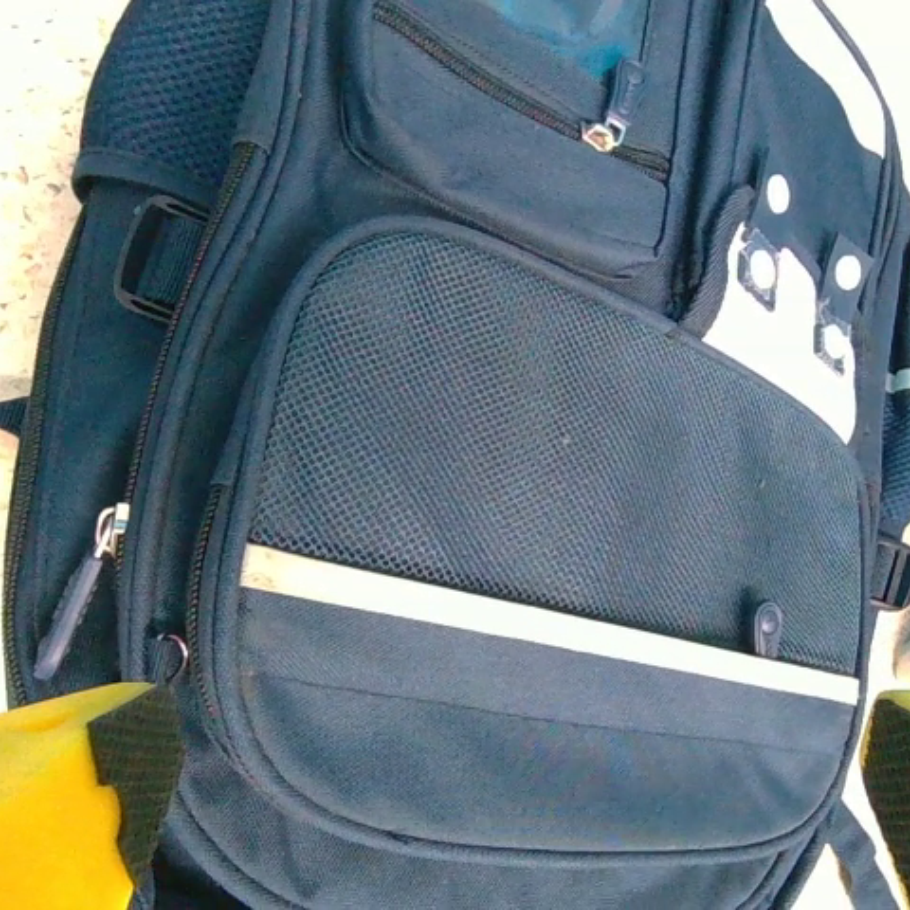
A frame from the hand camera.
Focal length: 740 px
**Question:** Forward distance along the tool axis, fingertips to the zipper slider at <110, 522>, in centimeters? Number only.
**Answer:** 7.8

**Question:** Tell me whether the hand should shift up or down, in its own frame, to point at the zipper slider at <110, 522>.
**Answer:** down

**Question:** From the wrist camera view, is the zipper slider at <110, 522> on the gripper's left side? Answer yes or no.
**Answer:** yes

